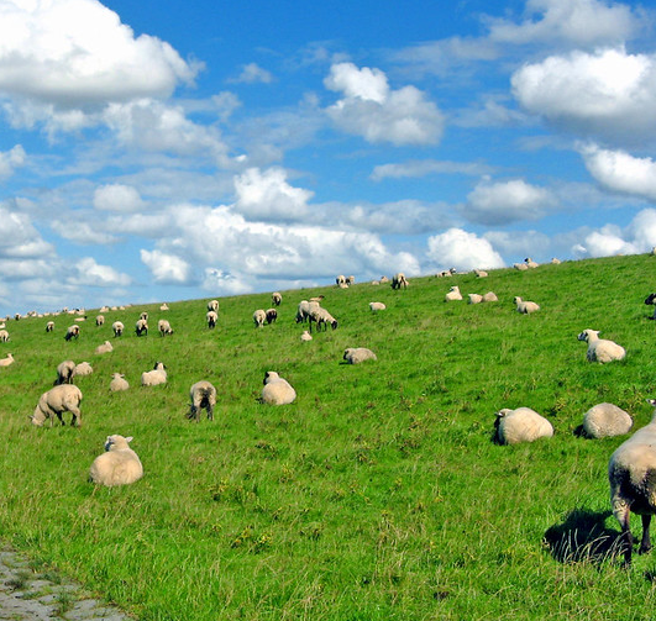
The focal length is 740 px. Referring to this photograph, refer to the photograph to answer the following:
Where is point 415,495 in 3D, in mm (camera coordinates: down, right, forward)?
(3669, 1722, 14834)

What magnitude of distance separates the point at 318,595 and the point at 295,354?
2386 centimetres

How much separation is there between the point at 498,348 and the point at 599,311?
7495 mm

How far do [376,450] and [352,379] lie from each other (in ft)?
27.5

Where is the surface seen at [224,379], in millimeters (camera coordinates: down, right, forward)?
(2851, -4273, 30293)

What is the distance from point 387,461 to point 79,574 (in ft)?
27.1

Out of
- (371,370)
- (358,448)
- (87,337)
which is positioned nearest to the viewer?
(358,448)

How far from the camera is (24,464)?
61.9 feet

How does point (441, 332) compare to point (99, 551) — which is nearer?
point (99, 551)

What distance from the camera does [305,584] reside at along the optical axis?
1008 centimetres

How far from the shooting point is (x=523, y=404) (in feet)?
69.0

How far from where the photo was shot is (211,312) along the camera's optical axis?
1985 inches

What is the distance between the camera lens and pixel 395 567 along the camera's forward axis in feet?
35.8

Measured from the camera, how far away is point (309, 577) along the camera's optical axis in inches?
419

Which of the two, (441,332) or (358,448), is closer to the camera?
(358,448)

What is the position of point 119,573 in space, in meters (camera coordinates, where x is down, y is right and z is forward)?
(3.86, -3.07, 10.80)

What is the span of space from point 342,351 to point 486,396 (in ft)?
36.2

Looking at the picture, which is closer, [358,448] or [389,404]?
[358,448]

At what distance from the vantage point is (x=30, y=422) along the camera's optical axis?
2561 cm

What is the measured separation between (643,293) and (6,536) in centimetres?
3116

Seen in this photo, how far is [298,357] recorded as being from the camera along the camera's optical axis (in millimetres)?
32576

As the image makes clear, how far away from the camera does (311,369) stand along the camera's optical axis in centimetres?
2941

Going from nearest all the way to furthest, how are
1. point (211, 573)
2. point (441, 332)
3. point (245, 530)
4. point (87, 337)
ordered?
point (211, 573), point (245, 530), point (441, 332), point (87, 337)
